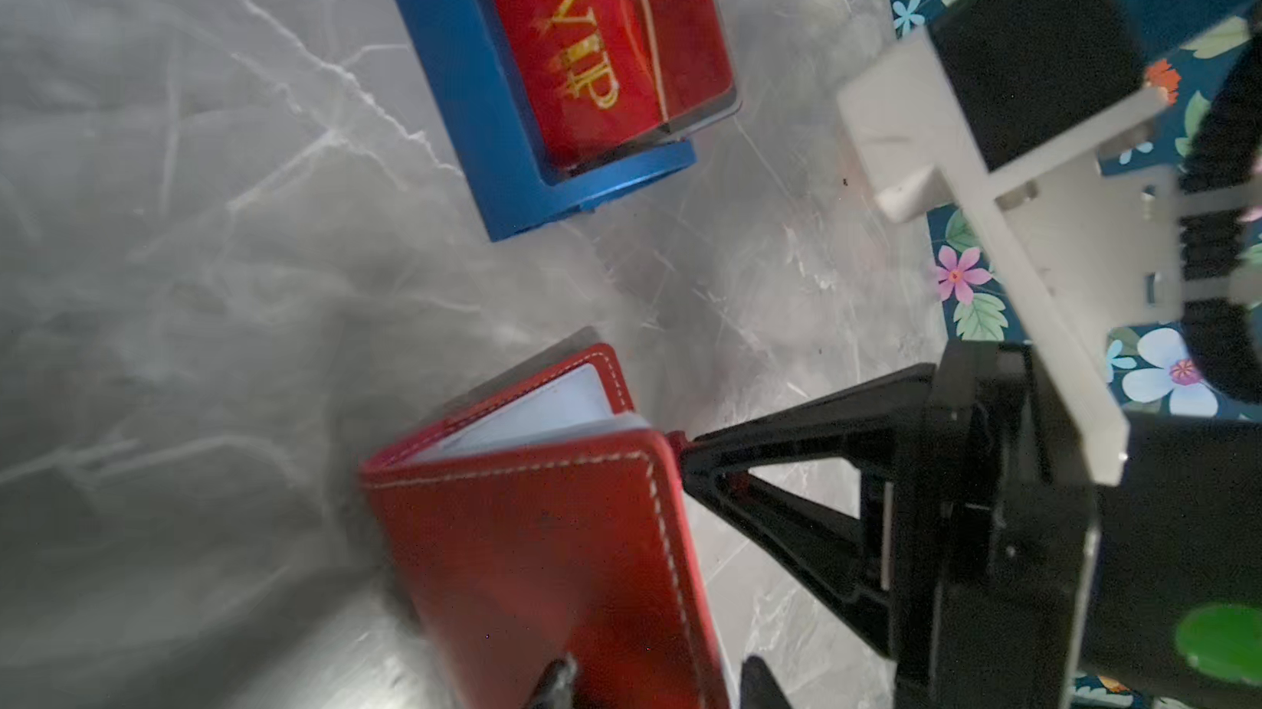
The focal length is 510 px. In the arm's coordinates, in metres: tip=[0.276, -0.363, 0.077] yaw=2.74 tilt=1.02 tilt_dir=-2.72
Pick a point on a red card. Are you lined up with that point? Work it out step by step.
Red card: at (607, 33)
Going straight down, the gripper lands at: (493, 629)
Error right in the image ≈ -0.007 m (measured in the arm's xy plane; from this camera angle, the point appears right of the landing spot)
Error up in the image ≈ 0.137 m
Image right, in the arm's axes = (cos(yaw), sin(yaw)) = (cos(2.74), sin(2.74)) = (-0.920, 0.391)
Image up, in the arm's axes = (-sin(yaw), cos(yaw)) = (-0.391, -0.920)
Move = error right × image right + error up × image up = -0.007 × (-0.920, 0.391) + 0.137 × (-0.391, -0.920) = (-0.047, -0.129) m
Goal = tip + move = (0.276, -0.363) + (-0.047, -0.129) = (0.229, -0.492) m
Distance to move = √((-0.047)² + (-0.129)²) = 0.137 m
Lined up (within 0.02 m)? 0.137 ≥ 0.02, so no
